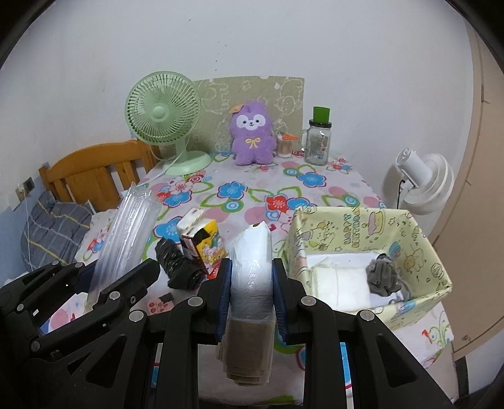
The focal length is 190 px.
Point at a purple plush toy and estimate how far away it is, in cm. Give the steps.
Location: (254, 144)
Endpoints: (231, 136), (271, 131)
Size in pixels = √((271 − 231)² + (136 − 131)²) = 40 px
Real size ≈ 12.6 cm
Depth = focal length × real size ÷ size in pixels = 190 × 12.6 ÷ 40 = 59.9 cm
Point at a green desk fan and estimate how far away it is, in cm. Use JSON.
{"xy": [163, 104], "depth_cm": 39.3}
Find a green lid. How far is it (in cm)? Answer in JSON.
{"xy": [321, 114], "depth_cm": 49.3}
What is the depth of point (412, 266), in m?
0.202
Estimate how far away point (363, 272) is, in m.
0.233
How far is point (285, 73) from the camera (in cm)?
52.3
